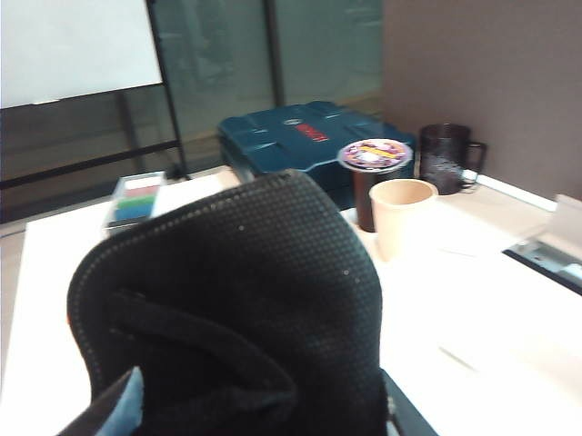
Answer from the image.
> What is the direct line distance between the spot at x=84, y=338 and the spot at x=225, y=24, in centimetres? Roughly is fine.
About 264 centimetres.
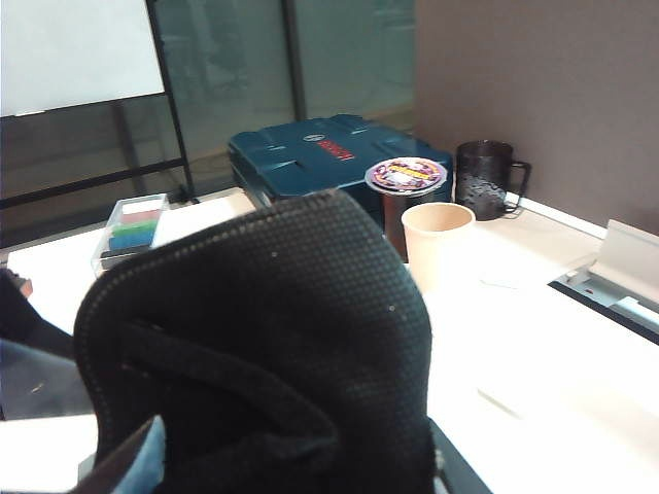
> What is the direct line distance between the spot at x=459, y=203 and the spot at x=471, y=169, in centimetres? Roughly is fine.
About 5 centimetres.
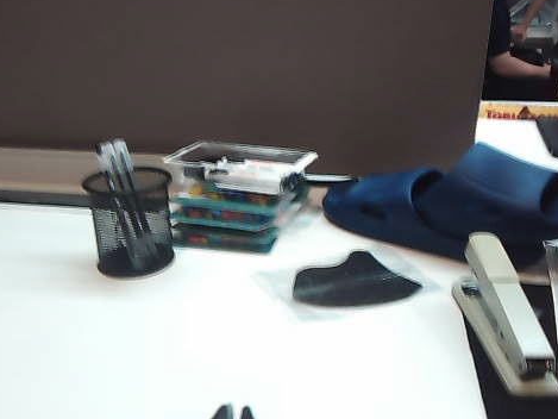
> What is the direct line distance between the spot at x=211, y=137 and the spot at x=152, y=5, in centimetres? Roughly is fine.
About 20 centimetres.
